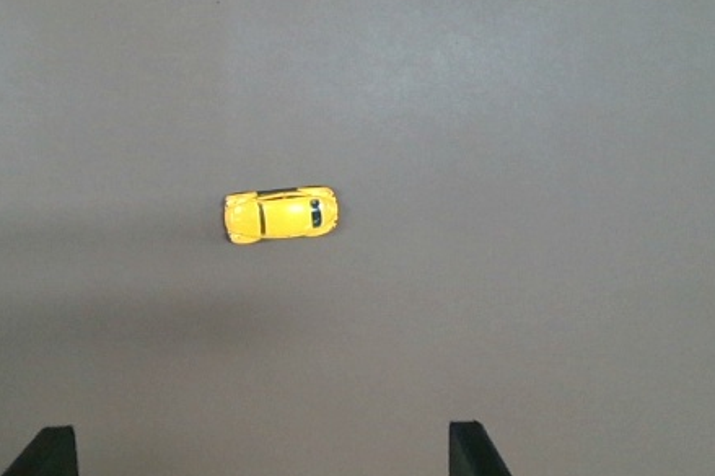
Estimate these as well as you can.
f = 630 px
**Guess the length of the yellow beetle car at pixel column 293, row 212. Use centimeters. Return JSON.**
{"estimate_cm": 10.5}

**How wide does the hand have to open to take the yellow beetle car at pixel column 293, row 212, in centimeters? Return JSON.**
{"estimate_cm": 4.5}

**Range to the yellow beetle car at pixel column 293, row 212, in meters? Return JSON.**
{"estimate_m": 0.574}

